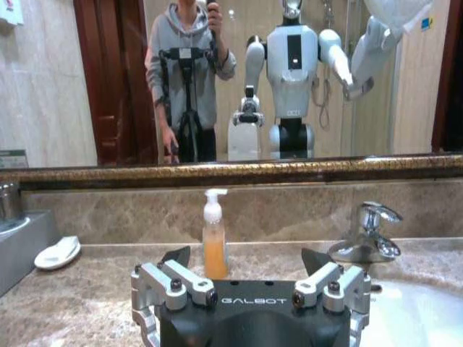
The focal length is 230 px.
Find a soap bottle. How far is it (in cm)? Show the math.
Position in the image: (215, 267)
Endpoints: (202, 234), (224, 234)
Size in the image = 224 - 202 = 22 px
Actual size: about 4.0 cm
Depth = focal length * actual size / size in the image = 230 * 4.0 / 22 = 41.8 cm
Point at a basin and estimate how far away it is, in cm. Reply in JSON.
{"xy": [412, 314], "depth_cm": 41.5}
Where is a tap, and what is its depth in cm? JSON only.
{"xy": [365, 246], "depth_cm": 43.3}
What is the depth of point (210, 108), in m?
1.264
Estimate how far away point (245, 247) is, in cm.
51.7
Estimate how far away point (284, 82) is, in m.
0.999
